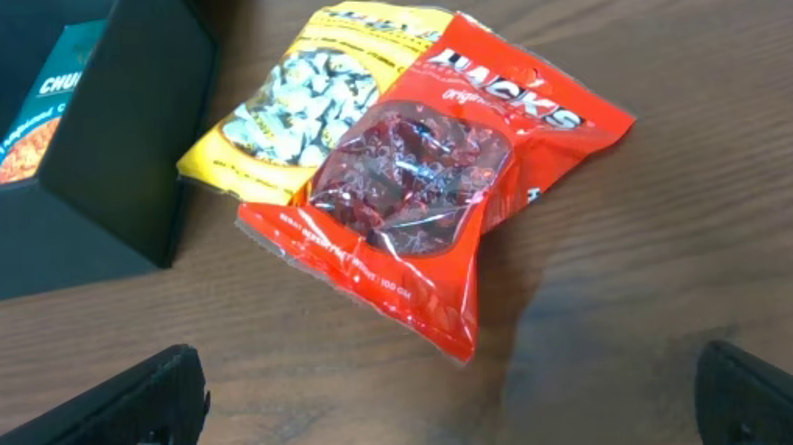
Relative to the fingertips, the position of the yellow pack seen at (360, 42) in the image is higher.
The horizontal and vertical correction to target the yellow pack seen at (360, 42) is 0.047 metres left and 0.032 metres up.
